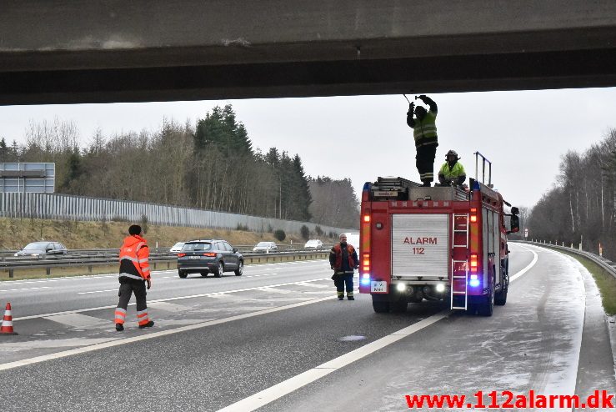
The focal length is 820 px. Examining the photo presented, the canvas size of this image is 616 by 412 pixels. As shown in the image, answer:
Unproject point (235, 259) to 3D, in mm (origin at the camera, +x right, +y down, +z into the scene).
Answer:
(-3210, 2380, 36219)

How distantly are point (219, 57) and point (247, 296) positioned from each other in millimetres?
10427

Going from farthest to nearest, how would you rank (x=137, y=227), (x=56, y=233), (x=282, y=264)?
(x=56, y=233), (x=282, y=264), (x=137, y=227)

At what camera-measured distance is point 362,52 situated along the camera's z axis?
12078 mm

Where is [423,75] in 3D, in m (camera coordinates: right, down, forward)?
(2.02, -2.29, 14.35)

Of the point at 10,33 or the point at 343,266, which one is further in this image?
the point at 343,266

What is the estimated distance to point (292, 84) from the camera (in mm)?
14867

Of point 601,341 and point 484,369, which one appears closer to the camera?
point 484,369

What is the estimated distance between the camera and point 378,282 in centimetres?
1529

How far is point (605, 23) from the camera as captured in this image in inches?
420

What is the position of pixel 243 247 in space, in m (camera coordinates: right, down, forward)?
(-5.63, 3.62, 71.75)

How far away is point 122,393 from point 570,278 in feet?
84.4

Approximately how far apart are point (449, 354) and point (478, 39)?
171 inches

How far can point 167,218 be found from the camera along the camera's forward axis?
76.9 meters

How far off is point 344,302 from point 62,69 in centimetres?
899

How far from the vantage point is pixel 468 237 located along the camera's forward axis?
1473 cm

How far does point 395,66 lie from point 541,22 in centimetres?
357

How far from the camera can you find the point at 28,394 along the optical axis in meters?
7.76

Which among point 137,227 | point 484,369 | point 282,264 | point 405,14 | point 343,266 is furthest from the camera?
point 282,264

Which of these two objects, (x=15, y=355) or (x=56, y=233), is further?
(x=56, y=233)

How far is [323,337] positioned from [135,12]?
5.57 metres

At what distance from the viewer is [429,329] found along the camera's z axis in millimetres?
13727

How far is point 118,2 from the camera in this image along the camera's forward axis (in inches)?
474
